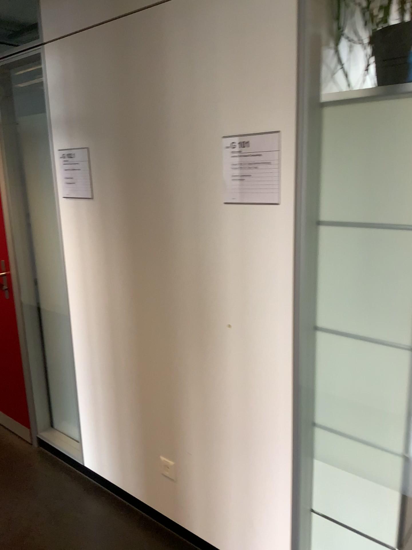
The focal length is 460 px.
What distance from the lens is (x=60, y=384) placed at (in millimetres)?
2693

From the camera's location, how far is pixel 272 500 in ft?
5.33

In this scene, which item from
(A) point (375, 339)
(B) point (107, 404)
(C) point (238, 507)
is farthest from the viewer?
(B) point (107, 404)

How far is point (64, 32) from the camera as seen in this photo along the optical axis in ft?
6.27

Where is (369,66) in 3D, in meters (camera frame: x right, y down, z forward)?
(0.58, -0.71, 1.62)

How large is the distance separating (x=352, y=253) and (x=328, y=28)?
0.69 meters

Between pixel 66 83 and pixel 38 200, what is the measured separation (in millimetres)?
685

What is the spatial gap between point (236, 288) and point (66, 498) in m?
1.55

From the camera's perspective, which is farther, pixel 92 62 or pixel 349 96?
pixel 92 62

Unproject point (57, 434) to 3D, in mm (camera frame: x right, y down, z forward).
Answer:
(-874, 979, 2721)

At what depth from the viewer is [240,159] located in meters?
1.46

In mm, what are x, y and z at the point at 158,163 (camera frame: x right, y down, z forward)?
(-172, -391, 1696)

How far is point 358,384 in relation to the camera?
1.45 meters

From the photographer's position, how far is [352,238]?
137cm

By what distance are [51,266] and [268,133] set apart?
61.8 inches

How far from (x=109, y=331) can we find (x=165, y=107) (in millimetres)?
1019

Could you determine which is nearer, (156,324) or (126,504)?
(156,324)

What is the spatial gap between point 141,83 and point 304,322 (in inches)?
40.7

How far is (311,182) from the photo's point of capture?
1.34 meters

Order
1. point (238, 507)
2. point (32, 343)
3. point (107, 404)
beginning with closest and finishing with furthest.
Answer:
point (238, 507) < point (107, 404) < point (32, 343)

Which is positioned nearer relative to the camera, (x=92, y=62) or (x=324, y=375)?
(x=324, y=375)

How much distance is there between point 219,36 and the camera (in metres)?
1.42

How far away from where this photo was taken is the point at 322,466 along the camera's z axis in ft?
5.24
